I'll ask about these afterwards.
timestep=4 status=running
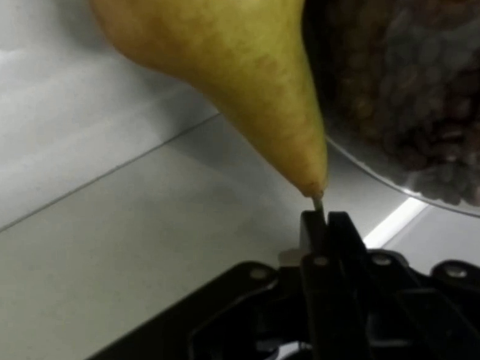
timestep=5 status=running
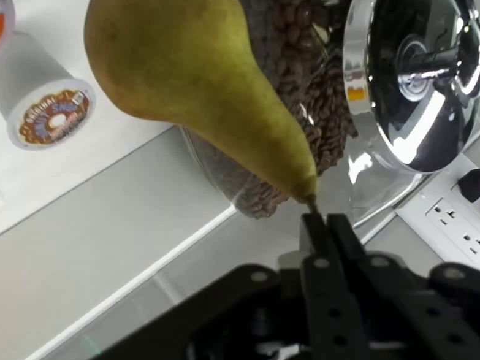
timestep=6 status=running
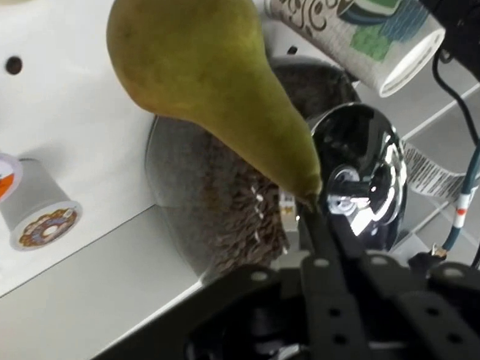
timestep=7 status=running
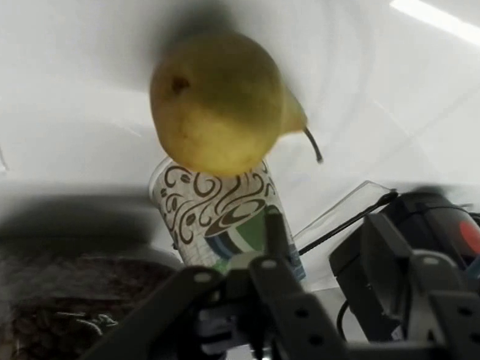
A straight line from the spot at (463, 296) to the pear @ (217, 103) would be 118 mm long.
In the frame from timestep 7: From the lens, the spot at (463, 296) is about 102 mm away.
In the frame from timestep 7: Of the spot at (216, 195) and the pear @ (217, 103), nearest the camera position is the pear @ (217, 103).
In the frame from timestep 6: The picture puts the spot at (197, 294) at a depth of 112 mm.
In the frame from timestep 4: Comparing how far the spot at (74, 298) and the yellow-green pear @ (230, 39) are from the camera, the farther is the spot at (74, 298).
